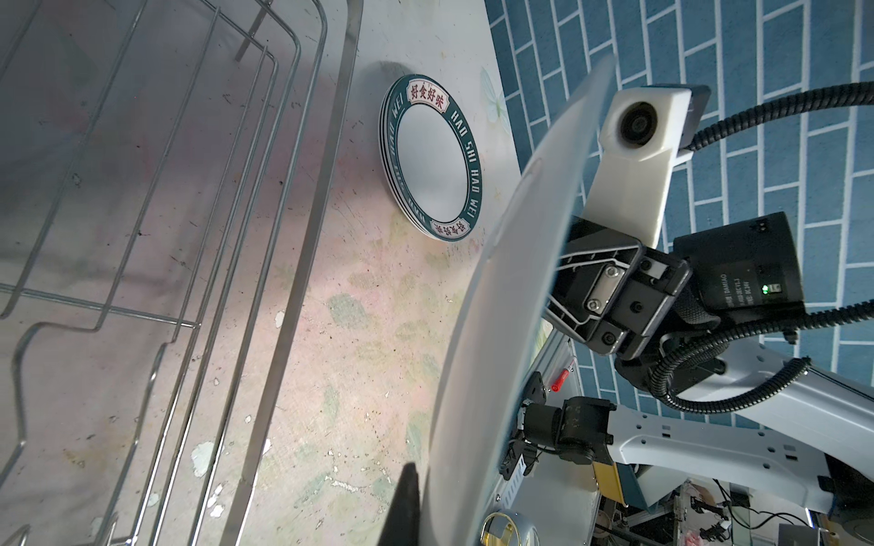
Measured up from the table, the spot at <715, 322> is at 26.3 cm.
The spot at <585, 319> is 20.7 cm above the table.
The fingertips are 19.2 cm off the table.
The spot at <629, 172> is 23.2 cm above the table.
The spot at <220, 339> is 0.0 cm above the table.
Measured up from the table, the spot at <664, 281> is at 24.3 cm.
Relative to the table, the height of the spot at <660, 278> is 24.1 cm.
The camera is 25.9 cm above the table.
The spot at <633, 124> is 23.6 cm above the table.
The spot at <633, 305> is 22.8 cm above the table.
